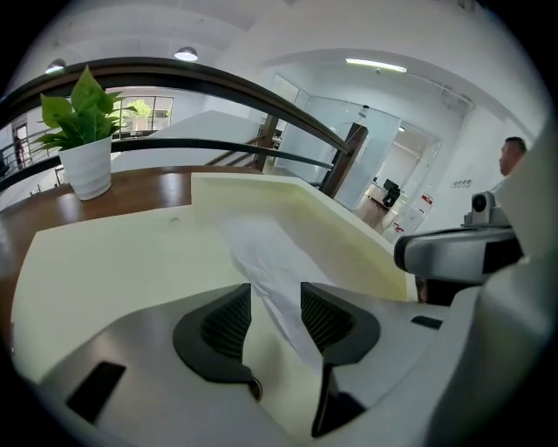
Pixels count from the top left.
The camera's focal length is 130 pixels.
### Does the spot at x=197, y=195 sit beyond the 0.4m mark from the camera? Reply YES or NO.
NO

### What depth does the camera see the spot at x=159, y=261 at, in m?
The depth is 0.107m.

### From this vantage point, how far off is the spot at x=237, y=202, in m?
Around 0.225m.

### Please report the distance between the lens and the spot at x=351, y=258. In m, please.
Its depth is about 0.182m.

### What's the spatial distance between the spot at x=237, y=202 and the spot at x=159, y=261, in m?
0.150m

